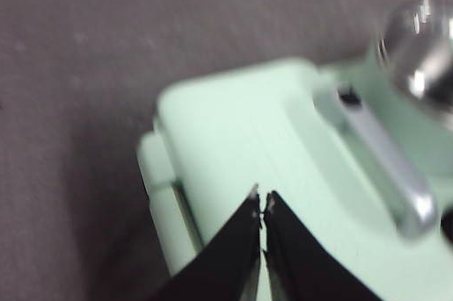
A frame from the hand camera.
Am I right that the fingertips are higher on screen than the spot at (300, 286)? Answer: Yes.
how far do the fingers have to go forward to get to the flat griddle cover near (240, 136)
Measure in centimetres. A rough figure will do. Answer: Something like 20cm.
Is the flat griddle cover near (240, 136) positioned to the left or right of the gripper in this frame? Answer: Left, I think.
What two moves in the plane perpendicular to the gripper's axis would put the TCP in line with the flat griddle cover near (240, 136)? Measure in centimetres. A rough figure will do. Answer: Move 2cm to the left and 7cm down.
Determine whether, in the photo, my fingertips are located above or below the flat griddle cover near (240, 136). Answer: In the photo, the fingertips are below the flat griddle cover near (240, 136).
